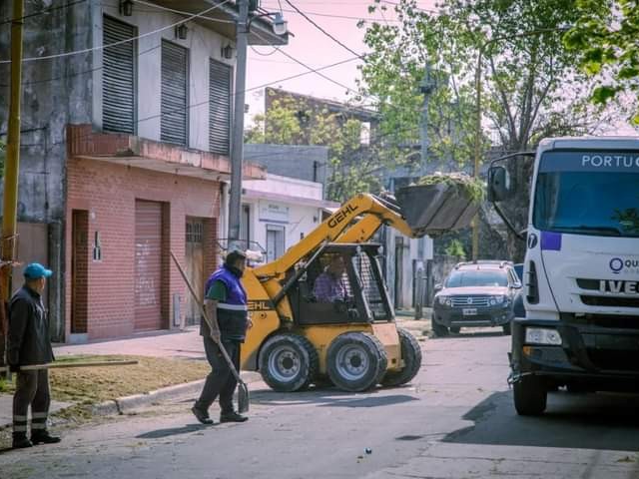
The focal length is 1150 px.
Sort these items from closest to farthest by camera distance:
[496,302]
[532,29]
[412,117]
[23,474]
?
[23,474] → [496,302] → [532,29] → [412,117]

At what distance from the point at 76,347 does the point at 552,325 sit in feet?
37.9

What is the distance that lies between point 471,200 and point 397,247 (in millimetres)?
29104

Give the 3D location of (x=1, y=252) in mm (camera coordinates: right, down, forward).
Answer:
(-3955, 168, 14350)

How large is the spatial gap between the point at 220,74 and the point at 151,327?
6865 mm

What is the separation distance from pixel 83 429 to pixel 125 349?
26.4 ft

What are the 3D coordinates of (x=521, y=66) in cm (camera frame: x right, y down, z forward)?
(660, -565, 3760)

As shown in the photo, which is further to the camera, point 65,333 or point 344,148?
point 344,148

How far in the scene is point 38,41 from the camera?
23.1 meters

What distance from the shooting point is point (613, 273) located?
11365mm

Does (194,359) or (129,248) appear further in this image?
(129,248)

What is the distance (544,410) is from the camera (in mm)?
12882

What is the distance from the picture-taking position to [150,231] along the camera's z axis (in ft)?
85.4

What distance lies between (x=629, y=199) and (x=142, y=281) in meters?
15.7

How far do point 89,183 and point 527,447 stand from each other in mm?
14868

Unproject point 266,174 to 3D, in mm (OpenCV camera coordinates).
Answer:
(-1418, -1736, 30599)

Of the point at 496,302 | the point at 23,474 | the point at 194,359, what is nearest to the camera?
the point at 23,474

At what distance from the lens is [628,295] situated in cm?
1131

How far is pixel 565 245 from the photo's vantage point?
38.0ft

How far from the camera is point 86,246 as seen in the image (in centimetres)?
2294

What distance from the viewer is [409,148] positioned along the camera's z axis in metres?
53.8

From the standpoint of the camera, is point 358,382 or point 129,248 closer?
point 358,382

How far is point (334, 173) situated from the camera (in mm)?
58560
